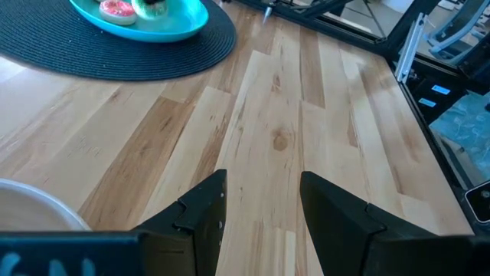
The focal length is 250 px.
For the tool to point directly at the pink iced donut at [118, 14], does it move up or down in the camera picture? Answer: up
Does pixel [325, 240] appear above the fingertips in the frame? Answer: no
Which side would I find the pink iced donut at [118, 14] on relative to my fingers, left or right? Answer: left
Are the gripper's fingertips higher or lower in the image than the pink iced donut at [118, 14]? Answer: lower
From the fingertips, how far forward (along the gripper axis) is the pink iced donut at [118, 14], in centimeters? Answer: 28.6 centimeters
